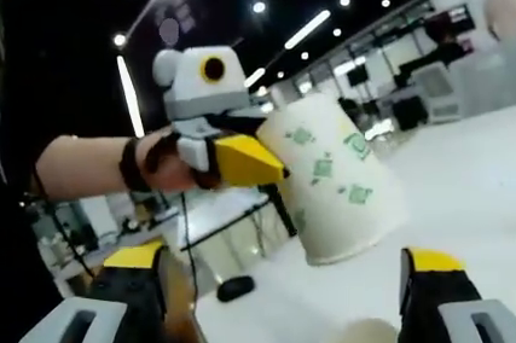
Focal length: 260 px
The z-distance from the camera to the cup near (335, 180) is 12.0 cm.
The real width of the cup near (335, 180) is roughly 5.4 cm.
